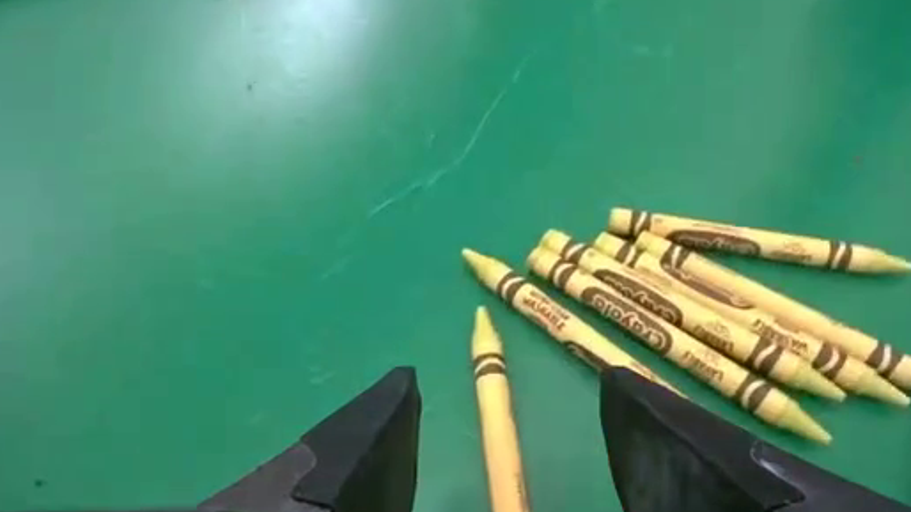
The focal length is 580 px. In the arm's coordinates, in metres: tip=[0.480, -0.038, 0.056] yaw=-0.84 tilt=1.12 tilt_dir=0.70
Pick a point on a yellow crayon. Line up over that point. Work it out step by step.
Yellow crayon: pixel (709, 236)
Going straight down, the gripper lands at: (486, 507)
Offset right in the image ≈ 0.075 m
Offset up in the image ≈ 0.083 m
Image right, in the arm's axes = (cos(yaw), sin(yaw)) = (cos(-0.84), sin(-0.84)) = (0.667, -0.745)
Image up, in the arm's axes = (-sin(yaw), cos(yaw)) = (0.745, 0.667)
Move = offset right · image right + offset up · image up = 0.075 · (0.667, -0.745) + 0.083 · (0.745, 0.667) = (0.112, -0.001) m
New position = tip + move = (0.480, -0.038) + (0.112, -0.001) = (0.592, -0.039) m
Distance to move = √(0.112² + (-0.001)²) = 0.112 m
Lined up already (within 0.02 m)? 0.112 ≥ 0.02, so no
